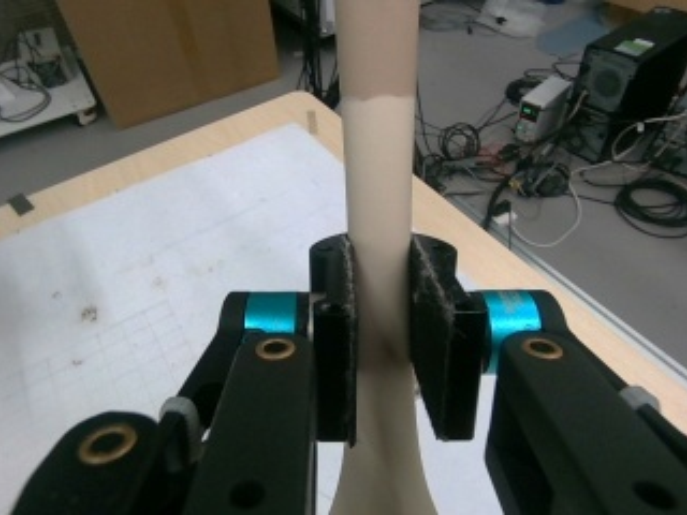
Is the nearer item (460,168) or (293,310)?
(293,310)

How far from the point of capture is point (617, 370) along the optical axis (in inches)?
16.00

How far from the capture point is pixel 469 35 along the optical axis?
229.2 centimetres

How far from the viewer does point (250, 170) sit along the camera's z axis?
1.976 feet

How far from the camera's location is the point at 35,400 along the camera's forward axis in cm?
40.1

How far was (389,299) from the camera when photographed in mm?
102

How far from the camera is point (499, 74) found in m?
2.031

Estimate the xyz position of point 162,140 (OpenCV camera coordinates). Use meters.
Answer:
(-0.722, -0.465, 1.827)

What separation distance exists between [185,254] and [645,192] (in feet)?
4.876

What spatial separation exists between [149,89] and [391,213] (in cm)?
202.8

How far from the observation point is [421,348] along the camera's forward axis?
93 millimetres

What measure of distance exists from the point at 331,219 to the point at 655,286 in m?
1.110

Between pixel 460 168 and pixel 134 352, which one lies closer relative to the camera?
pixel 134 352

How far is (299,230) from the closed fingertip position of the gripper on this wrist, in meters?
0.417

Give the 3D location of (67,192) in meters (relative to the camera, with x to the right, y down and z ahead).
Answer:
(-0.373, -0.089, 0.615)

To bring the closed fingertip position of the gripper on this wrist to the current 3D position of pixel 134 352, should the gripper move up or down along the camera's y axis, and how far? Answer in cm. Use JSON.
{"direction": "down", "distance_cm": 8.1}

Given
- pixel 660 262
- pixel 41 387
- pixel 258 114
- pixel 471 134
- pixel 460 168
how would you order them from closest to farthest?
pixel 41 387 < pixel 258 114 < pixel 660 262 < pixel 460 168 < pixel 471 134

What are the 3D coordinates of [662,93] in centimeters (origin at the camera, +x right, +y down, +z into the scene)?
(100.9, -52.1, 149.7)

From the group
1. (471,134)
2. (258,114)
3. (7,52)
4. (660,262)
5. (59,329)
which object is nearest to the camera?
(59,329)

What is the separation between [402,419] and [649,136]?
1.732 metres

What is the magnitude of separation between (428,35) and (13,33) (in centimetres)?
194.2

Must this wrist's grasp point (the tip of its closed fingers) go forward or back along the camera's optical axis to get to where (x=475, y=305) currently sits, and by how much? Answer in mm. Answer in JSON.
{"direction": "back", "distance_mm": 32}

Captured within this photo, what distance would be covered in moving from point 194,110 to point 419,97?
0.950 meters

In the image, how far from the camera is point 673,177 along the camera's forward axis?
149.8 centimetres

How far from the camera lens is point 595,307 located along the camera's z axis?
1.217 m

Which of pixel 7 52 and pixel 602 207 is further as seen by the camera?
pixel 7 52

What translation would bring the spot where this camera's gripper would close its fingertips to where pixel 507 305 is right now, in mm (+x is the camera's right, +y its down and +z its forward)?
(23, 0, -29)
